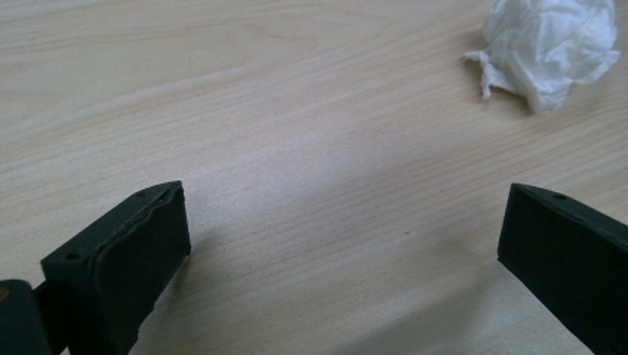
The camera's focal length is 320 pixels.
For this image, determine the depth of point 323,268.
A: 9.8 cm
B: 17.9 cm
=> A
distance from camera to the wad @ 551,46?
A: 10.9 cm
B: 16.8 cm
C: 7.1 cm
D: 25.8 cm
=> A
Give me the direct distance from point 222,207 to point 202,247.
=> 1.4 cm
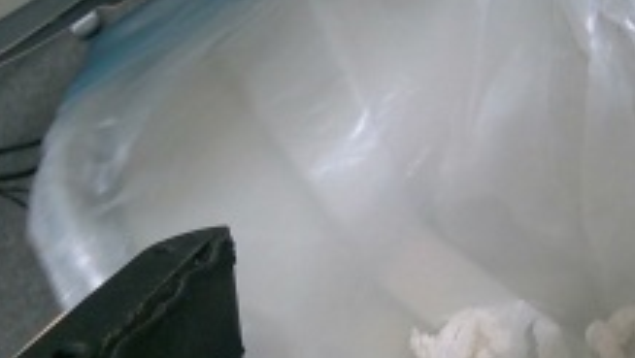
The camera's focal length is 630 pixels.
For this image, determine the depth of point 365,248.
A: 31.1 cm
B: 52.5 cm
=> A
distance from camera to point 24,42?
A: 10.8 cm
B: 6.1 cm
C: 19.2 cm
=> C
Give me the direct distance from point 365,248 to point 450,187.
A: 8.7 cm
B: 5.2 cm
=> B
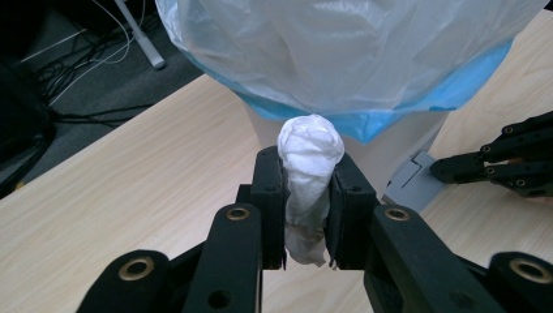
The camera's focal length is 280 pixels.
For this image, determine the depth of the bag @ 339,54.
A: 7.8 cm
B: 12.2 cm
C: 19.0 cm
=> B
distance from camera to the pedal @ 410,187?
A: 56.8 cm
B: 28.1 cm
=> B
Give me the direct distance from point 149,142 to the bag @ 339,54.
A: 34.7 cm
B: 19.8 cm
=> A
